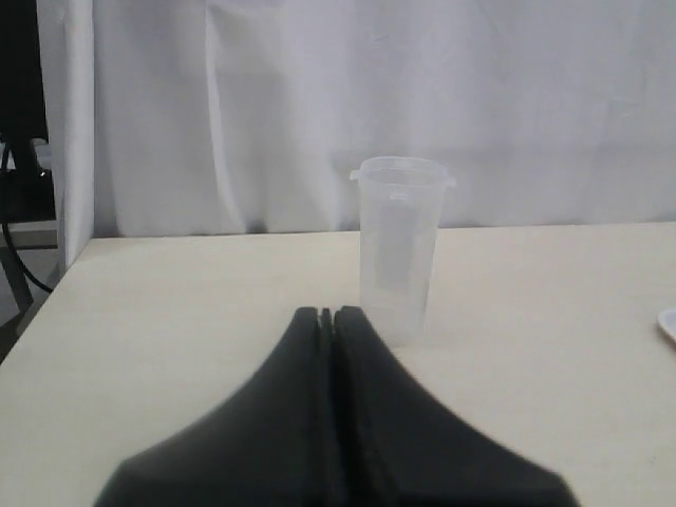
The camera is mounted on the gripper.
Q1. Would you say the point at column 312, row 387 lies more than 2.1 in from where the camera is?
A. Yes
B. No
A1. A

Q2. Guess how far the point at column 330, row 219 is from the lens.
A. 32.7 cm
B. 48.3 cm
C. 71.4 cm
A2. C

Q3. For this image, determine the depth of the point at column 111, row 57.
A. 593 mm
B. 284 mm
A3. A

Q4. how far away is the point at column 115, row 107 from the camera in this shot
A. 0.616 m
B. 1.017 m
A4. A

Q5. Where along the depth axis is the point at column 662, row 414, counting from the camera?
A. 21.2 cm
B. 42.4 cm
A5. B

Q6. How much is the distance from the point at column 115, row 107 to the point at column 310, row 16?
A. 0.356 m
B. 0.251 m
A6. B

